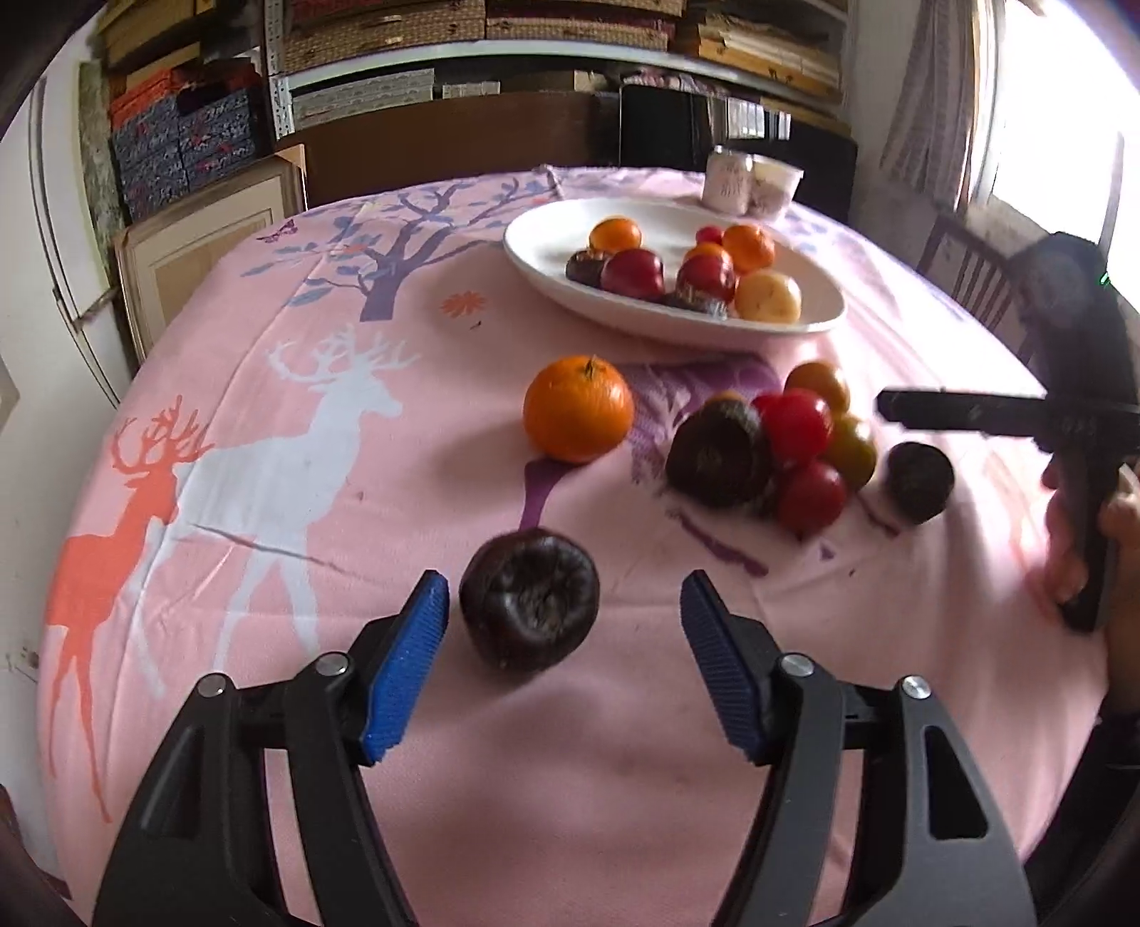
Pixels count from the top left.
- The dark purple fruit or the white oval plate: which one is farther away from the camera?
= white oval plate
